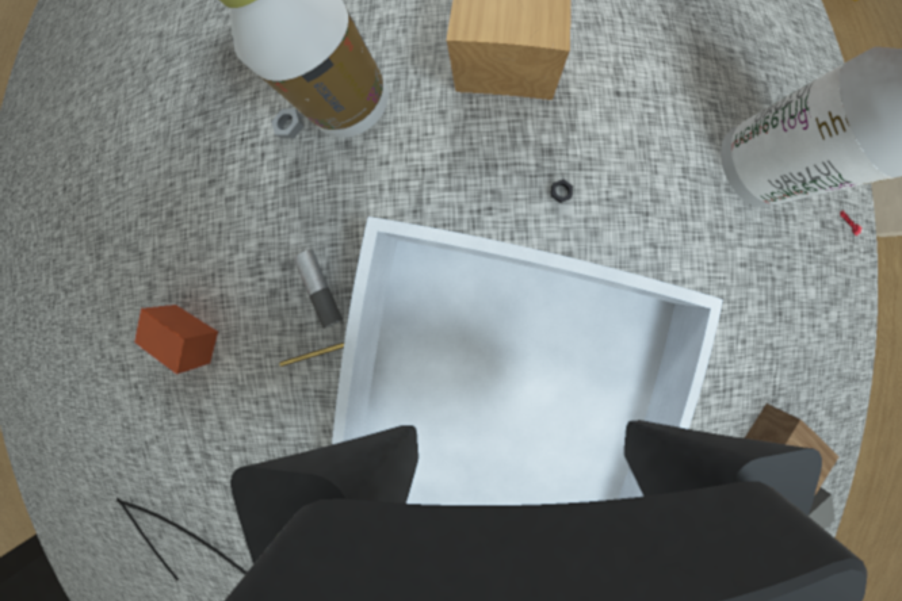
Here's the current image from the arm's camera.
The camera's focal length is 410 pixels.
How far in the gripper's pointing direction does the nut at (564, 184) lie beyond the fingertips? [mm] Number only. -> 103
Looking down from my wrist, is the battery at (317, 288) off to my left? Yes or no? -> yes
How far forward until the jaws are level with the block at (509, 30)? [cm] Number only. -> 4.4
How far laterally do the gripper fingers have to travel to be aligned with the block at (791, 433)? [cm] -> right by 19.4
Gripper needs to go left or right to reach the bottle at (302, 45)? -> left
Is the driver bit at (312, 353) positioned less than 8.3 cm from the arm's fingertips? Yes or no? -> no
